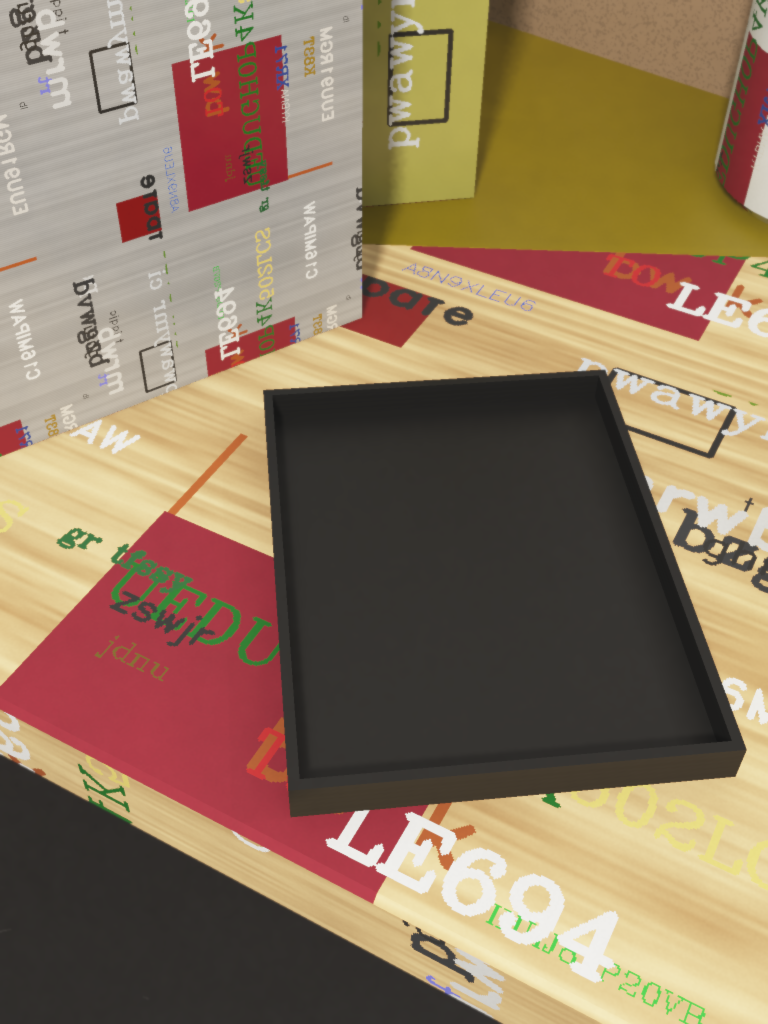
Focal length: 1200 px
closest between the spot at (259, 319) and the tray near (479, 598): The tray near (479, 598)
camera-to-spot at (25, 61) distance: 29.3 centimeters
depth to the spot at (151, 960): 99.5 centimeters
